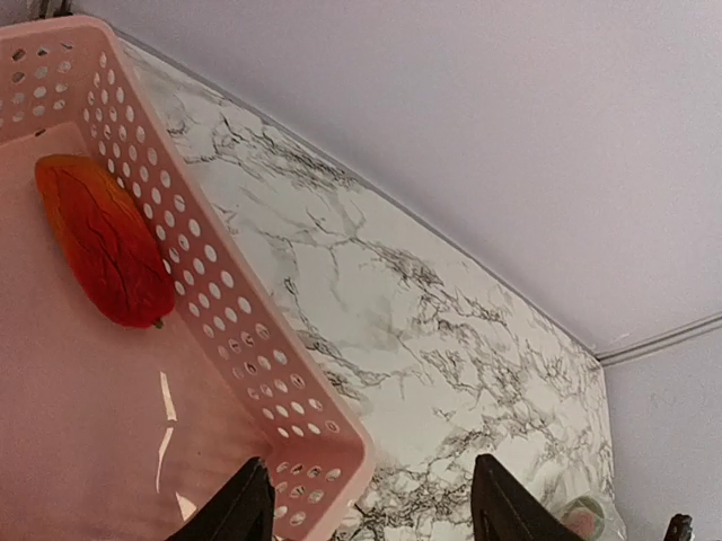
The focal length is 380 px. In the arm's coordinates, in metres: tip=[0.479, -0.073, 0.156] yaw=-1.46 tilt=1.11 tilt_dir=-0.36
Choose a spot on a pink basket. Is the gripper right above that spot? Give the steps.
Pink basket: at (126, 423)
Where the gripper would land: (202, 461)
Error right in the picture ≈ -0.048 m
Error up in the picture ≈ 0.015 m
Picture right, in the arm's axes = (cos(yaw), sin(yaw)) = (cos(-1.46), sin(-1.46)) = (0.111, -0.994)
Picture up, in the arm's axes = (-sin(yaw), cos(yaw)) = (0.994, 0.111)
Move = error right × picture right + error up × picture up = -0.048 × (0.111, -0.994) + 0.015 × (0.994, 0.111) = (0.010, 0.049) m
Goal = tip + move = (0.479, -0.073) + (0.010, 0.049) = (0.489, -0.024) m
Distance to move = √(0.010² + 0.049²) = 0.050 m
Lined up (within 0.02 m)? 0.050 ≥ 0.02, so no
